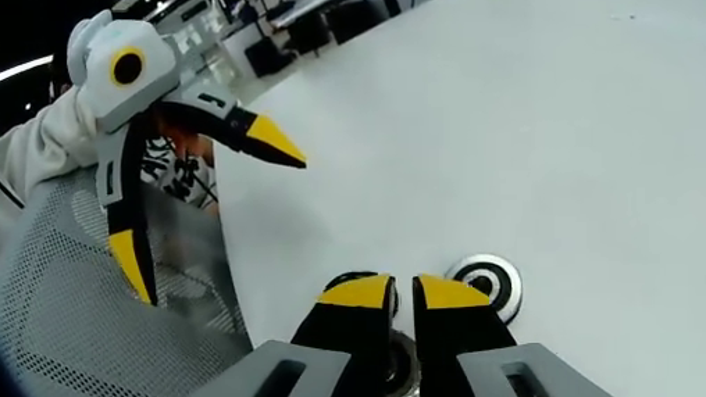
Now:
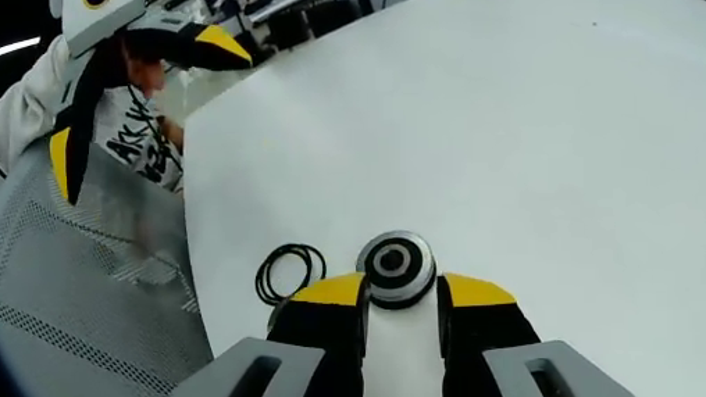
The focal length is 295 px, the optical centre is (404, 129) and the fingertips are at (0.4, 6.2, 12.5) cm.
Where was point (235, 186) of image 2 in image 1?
[274, 203]
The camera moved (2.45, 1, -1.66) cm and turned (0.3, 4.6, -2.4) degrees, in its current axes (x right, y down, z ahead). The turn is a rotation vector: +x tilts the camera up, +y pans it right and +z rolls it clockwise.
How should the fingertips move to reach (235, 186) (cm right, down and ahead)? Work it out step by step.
Same point in image 1: (274, 203)
Lens distortion: too large to triangulate
Depth ≈ 25.4 cm
Right of the camera ≈ -16.7 cm
Down from the camera ≈ 5.6 cm
Offset = (right, down, depth) − fingertips = (-16.7, 5.6, 25.4) − (0.4, 6.2, 12.5) = (-17.1, -0.6, 12.9) cm
Between the fingers? no
